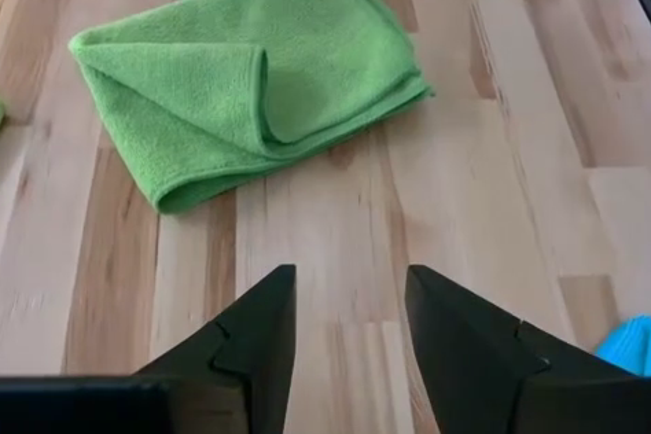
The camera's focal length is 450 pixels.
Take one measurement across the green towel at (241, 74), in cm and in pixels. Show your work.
True size ~ 20.0 cm
Opposite edges: (108, 131), (389, 12)
Size in the image = sqrt((389 - 108)**2 + (131 - 12)**2) = 305 px
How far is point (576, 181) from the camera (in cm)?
27.9
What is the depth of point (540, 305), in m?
0.24
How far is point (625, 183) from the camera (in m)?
0.28
